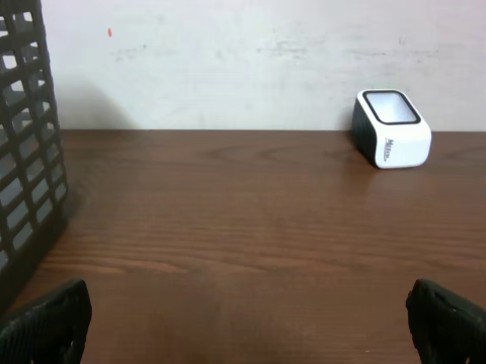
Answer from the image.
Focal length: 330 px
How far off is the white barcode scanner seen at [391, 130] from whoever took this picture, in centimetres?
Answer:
47.5 cm
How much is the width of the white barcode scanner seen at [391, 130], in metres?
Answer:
0.115 m
